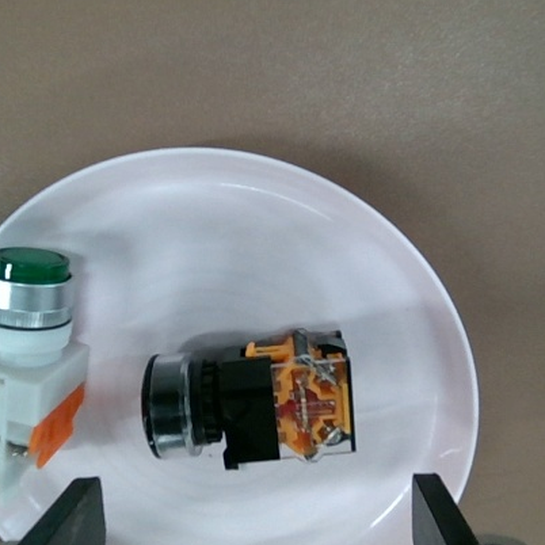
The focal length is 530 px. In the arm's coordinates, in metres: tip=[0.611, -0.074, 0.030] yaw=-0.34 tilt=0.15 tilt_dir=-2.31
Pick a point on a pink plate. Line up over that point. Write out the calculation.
Pink plate: pixel (397, 292)
Where the gripper would land: (259, 470)
Offset right in the image: about 0.046 m
Offset up in the image: about 0.054 m
Image right, in the arm's axes = (cos(yaw), sin(yaw)) = (cos(-0.34), sin(-0.34)) = (0.943, -0.333)
Image up, in the arm's axes = (-sin(yaw), cos(yaw)) = (0.333, 0.943)
Move = offset right * image right + offset up * image up = 0.046 * (0.943, -0.333) + 0.054 * (0.333, 0.943) = (0.061, 0.036) m
Target = tip + move = (0.611, -0.074) + (0.061, 0.036) = (0.672, -0.038) m
Length of the move = sqrt(0.061^2 + 0.036^2) = 0.071 m
Lined up before the move (within 0.02 m)? 0.071 >= 0.02, so no
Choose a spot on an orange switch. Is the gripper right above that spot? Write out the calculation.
Orange switch: pixel (251, 411)
Where the gripper would land: (259, 470)
Offset right in the image: about -0.003 m
Offset up in the image: about 0.021 m
Image right, in the arm's axes = (cos(yaw), sin(yaw)) = (cos(-0.34), sin(-0.34)) = (0.943, -0.333)
Image up, in the arm's axes = (-sin(yaw), cos(yaw)) = (0.333, 0.943)
Move = offset right * image right + offset up * image up = -0.003 * (0.943, -0.333) + 0.021 * (0.333, 0.943) = (0.004, 0.021) m
Target = tip + move = (0.611, -0.074) + (0.004, 0.021) = (0.615, -0.053) m
Length of the move = sqrt(0.004^2 + 0.021^2) = 0.021 m
Lined up (within 0.02 m)? 0.021 >= 0.02, so no
